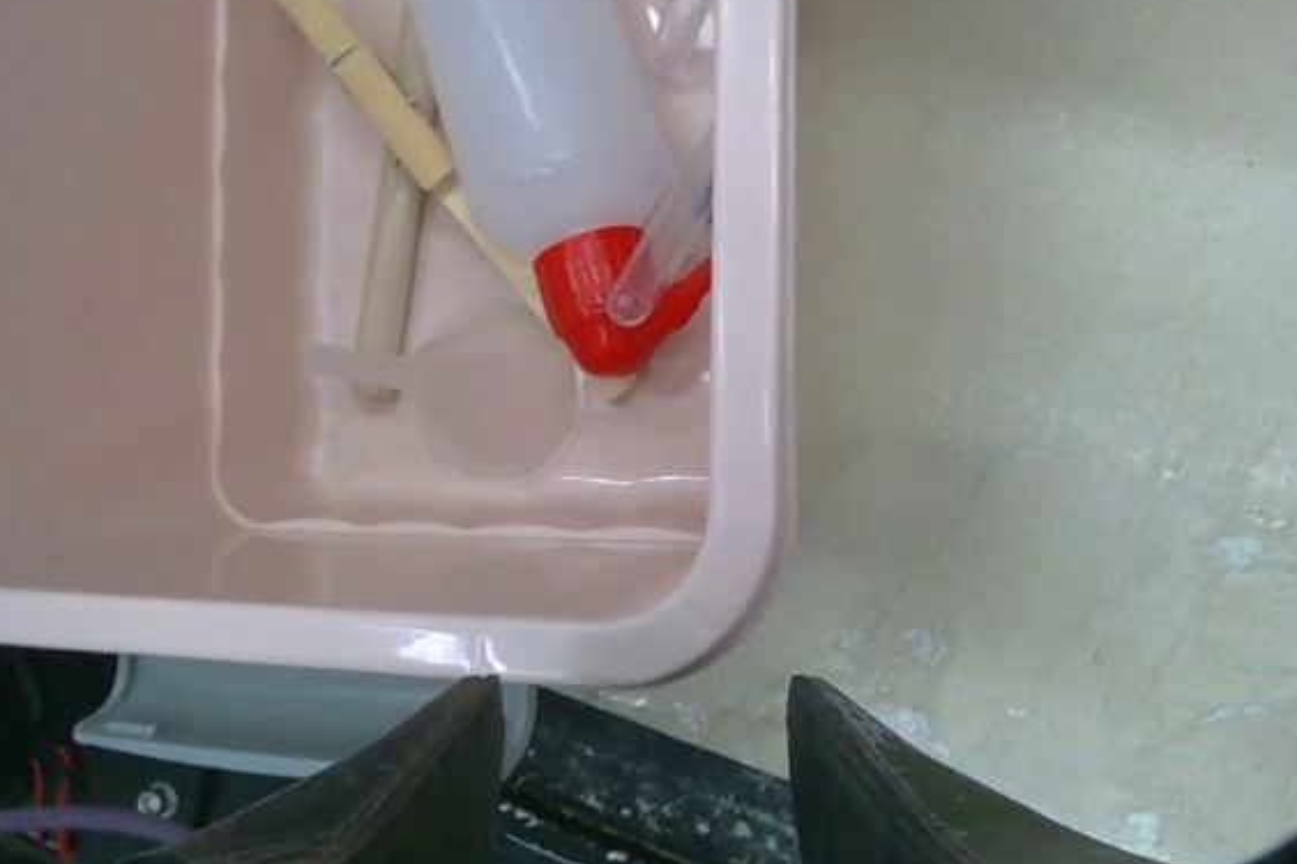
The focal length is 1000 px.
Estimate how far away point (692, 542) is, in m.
0.302
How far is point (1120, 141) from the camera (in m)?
0.278
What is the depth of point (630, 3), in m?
0.318
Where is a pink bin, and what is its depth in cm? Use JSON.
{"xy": [116, 491], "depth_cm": 28.2}
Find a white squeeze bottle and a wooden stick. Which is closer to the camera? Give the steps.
White squeeze bottle: pixel (558, 139), depth: about 27.2 cm
Wooden stick: pixel (415, 144), depth: about 31.8 cm
Compare the depths: 27.2 < 31.8
Closer to the camera: white squeeze bottle
